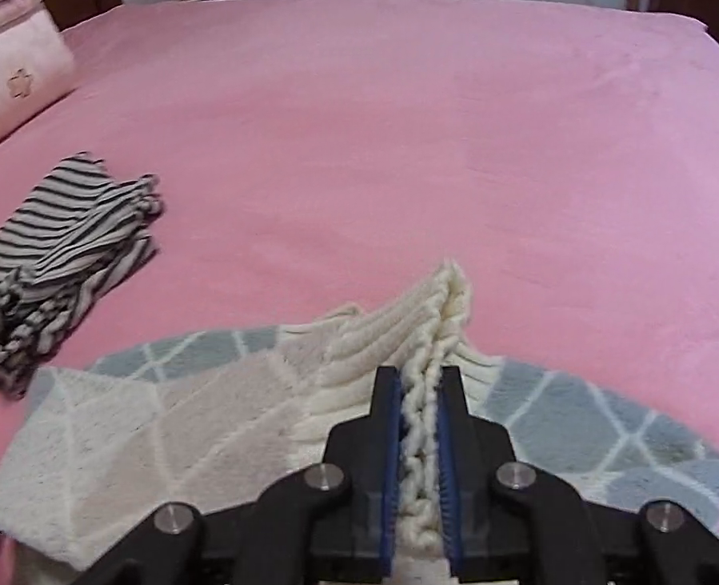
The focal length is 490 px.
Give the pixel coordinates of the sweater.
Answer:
[191,422]

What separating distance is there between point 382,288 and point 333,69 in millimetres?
566

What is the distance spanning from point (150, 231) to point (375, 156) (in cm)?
28.0

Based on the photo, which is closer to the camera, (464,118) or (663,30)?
(464,118)

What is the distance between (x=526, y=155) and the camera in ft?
1.782

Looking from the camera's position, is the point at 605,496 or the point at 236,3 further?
the point at 236,3

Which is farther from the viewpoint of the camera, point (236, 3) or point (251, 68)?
point (236, 3)

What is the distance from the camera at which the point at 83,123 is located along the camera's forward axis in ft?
2.605

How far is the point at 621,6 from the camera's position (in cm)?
151.5

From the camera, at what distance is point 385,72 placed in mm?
777

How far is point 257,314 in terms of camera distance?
0.413m

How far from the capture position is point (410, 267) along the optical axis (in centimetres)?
43.0

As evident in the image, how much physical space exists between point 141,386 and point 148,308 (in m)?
0.118

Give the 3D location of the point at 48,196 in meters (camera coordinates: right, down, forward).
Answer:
(-0.405, -0.112, 0.531)

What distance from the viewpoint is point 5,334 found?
0.372 metres

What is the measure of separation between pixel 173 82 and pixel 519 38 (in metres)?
0.726

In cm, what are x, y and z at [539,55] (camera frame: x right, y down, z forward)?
(33.4, -44.7, 80.4)

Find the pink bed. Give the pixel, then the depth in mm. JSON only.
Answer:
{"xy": [495, 150], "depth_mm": 557}

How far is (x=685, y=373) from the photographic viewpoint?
12.23 inches
